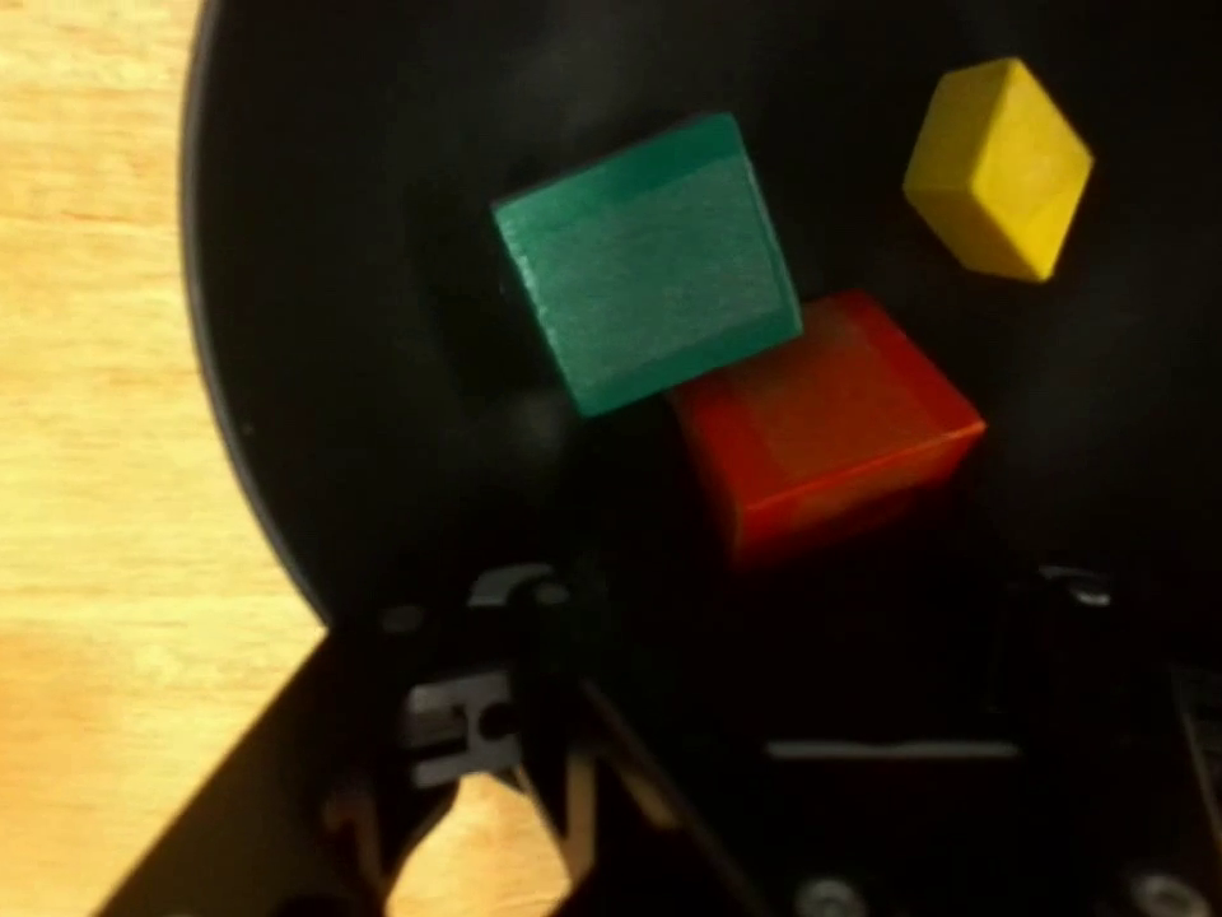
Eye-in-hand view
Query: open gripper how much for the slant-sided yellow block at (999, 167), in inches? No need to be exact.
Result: 1 in
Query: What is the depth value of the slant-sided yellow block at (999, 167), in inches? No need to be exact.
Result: 6 in
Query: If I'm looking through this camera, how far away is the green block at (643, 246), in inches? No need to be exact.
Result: 5 in
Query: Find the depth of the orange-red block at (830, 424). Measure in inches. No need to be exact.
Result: 6 in
